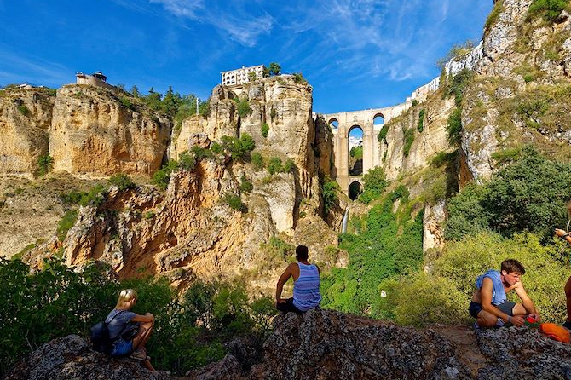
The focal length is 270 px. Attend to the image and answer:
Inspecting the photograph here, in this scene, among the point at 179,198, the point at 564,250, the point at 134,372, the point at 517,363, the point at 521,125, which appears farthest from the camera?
the point at 179,198

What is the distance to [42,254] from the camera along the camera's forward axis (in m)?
17.7

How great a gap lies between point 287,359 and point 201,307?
12.3m

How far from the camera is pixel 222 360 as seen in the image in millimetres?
5251

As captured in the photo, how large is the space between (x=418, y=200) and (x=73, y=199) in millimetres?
28760

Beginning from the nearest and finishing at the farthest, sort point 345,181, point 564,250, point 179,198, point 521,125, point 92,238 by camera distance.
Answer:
point 564,250 → point 521,125 → point 92,238 → point 179,198 → point 345,181

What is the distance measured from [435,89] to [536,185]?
32.9 m

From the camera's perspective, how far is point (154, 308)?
27.3 ft

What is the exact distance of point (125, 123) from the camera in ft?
82.6

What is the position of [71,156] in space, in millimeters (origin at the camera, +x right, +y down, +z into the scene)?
(-17268, -2729, 22536)

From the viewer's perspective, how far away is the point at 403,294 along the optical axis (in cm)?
1155

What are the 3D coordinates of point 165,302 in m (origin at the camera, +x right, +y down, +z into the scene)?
(-4.12, 3.90, 9.50)

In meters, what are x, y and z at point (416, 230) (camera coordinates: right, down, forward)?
(10.88, 3.35, 21.32)

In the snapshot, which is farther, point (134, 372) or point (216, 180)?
point (216, 180)

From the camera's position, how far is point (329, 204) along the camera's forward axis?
2964cm

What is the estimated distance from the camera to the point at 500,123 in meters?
13.2

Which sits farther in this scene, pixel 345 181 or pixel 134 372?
pixel 345 181

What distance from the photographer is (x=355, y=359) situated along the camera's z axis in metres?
3.65

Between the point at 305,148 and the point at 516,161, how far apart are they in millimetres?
17378

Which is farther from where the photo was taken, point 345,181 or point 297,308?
point 345,181

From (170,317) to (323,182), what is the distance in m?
24.6

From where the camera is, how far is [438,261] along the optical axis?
11151 mm

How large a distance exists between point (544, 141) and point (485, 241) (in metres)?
6.23
